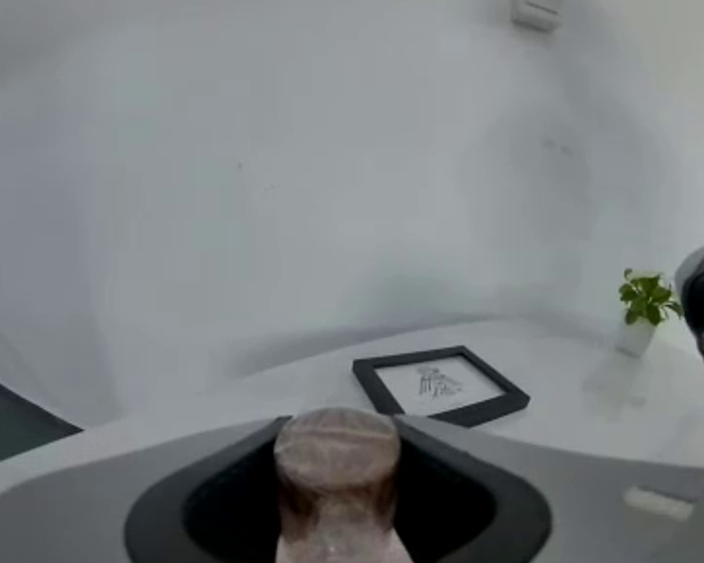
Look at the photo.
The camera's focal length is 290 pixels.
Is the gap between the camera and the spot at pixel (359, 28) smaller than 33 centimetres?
no
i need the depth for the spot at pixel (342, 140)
Roughly 48.4 centimetres.
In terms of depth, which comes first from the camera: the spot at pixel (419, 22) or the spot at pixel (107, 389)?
Closer: the spot at pixel (419, 22)
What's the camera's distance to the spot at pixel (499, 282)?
53.7 centimetres, roughly.
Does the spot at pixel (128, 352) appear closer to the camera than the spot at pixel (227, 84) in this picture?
no
